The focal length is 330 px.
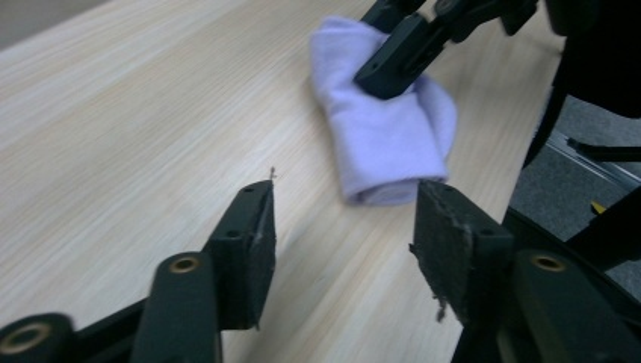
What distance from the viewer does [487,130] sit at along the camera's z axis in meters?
0.20

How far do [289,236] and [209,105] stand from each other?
0.08 m

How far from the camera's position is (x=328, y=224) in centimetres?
14.4

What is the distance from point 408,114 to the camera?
163mm

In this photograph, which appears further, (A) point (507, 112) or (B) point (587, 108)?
(B) point (587, 108)

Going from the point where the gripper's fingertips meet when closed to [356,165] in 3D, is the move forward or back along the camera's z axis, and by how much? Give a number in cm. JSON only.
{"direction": "forward", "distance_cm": 3.2}

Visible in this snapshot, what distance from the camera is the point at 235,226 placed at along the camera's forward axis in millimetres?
76

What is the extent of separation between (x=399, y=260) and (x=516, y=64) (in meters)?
0.19

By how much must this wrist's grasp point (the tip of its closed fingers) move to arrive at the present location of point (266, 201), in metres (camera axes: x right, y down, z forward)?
(-0.025, -0.002, -0.022)

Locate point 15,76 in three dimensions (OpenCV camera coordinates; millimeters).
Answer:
(-135, -47, 145)

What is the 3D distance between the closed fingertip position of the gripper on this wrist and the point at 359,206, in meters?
0.04

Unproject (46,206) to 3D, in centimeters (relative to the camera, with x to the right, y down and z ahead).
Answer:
(-10.3, 0.9, 12.2)

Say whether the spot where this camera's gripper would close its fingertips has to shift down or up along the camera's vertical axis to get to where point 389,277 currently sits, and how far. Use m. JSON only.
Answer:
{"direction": "down", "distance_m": 0.033}

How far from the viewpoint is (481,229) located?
0.07 meters

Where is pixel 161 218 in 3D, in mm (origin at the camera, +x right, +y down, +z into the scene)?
(-63, 15, 129)

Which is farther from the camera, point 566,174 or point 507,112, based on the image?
point 566,174

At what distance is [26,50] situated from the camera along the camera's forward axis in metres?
0.15

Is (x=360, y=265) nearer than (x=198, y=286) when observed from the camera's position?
No

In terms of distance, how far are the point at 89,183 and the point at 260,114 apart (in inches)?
3.11

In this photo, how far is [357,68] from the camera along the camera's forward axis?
0.545 feet

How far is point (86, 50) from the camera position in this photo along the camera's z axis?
0.16m

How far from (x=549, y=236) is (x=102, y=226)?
0.47 meters

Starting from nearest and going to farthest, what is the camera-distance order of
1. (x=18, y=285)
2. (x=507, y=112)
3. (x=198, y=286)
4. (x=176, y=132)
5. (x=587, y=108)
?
(x=198, y=286), (x=18, y=285), (x=176, y=132), (x=507, y=112), (x=587, y=108)

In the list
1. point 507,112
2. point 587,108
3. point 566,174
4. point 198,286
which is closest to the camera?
point 198,286

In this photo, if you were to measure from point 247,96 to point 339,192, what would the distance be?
6.9cm

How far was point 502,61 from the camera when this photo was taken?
235mm

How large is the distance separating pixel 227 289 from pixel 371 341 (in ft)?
0.25
